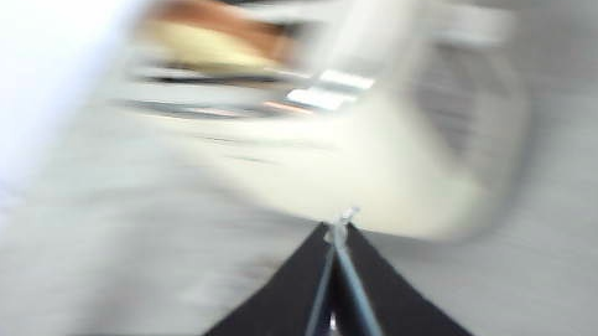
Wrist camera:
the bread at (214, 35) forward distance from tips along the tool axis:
0.226 meters
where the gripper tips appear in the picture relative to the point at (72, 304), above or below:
above
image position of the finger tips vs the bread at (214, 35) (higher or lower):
lower
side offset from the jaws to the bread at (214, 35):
0.078 meters to the left
